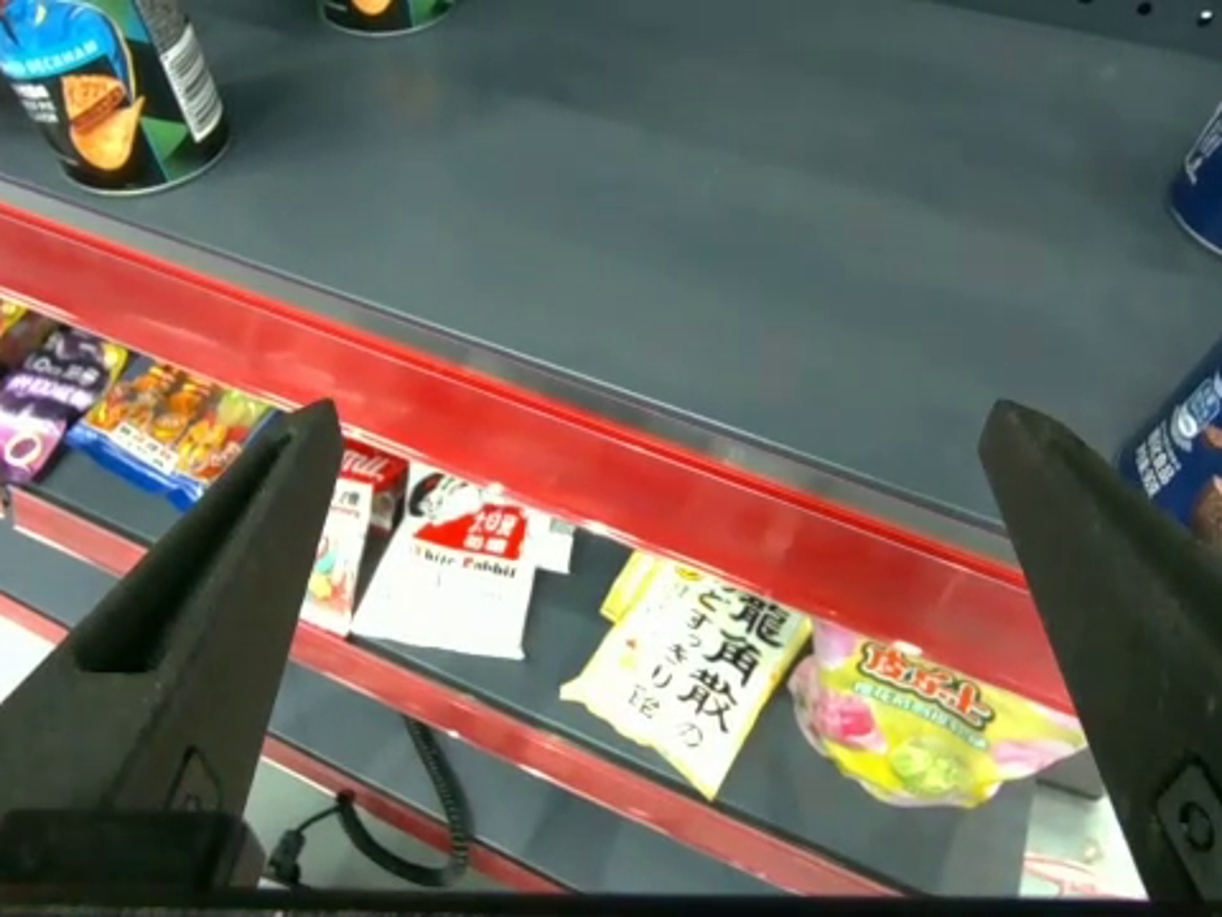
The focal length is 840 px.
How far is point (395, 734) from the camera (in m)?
1.018
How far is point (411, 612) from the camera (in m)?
0.655
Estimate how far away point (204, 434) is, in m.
0.735
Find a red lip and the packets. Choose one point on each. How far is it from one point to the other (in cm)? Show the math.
Red lip: pixel (596, 447), depth ≈ 26.4 cm
Packets: pixel (469, 561), depth ≈ 65.8 cm
Difference in the image plane ≈ 12.9 cm
Depth difference = 65.8 − 26.4 = 39.4 cm
Total distance = √(difference in the image plane² + depth difference²) = √(12.9² + 39.4²) = 41.5 cm
